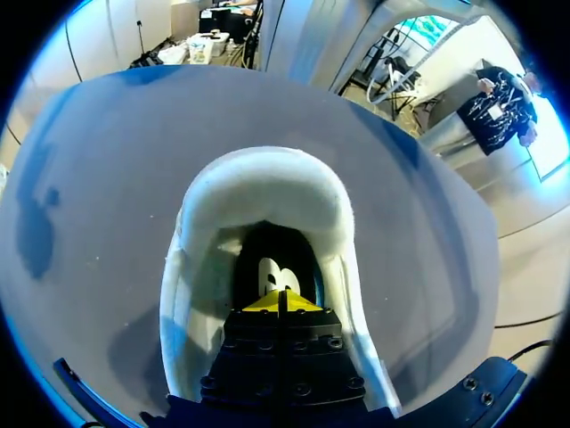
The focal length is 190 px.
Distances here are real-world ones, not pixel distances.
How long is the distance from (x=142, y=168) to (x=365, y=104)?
2073 millimetres

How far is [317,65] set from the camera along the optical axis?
0.405 m

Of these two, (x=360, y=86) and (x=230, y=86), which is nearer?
(x=230, y=86)

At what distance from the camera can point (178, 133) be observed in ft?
0.539

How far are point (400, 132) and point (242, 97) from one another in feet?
0.857

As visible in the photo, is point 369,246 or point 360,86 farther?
point 360,86

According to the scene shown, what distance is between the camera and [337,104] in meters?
0.234

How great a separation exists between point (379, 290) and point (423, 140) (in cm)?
145.0

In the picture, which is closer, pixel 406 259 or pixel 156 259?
pixel 156 259

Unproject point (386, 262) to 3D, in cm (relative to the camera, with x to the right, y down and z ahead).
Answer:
(10.8, 4.6, 17.3)

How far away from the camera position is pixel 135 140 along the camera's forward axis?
15.0 centimetres

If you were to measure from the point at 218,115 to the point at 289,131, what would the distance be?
0.272ft

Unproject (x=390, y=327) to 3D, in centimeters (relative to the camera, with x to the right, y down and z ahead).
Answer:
(11.4, 11.7, 15.3)

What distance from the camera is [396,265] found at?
17.6 cm

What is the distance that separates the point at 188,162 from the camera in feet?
0.517

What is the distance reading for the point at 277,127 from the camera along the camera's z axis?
0.192 meters

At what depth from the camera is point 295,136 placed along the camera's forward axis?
193 mm
